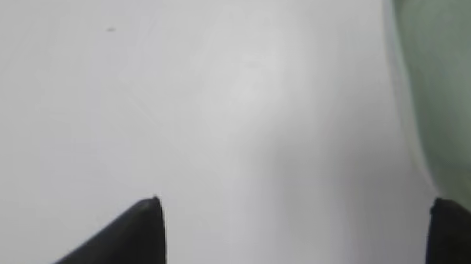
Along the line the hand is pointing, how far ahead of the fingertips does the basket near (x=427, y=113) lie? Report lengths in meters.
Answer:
0.162 m
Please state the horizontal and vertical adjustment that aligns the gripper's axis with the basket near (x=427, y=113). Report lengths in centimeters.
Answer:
8.3 cm right; 3.2 cm down
